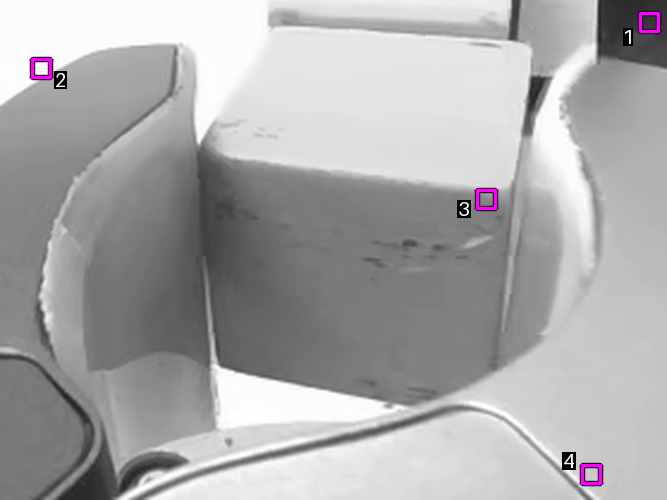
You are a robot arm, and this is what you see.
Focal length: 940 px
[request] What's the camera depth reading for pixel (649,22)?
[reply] 0.24 metres
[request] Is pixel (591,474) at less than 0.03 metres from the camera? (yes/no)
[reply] no
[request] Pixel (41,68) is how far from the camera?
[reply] 0.26 metres
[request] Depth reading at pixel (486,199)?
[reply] 0.11 metres
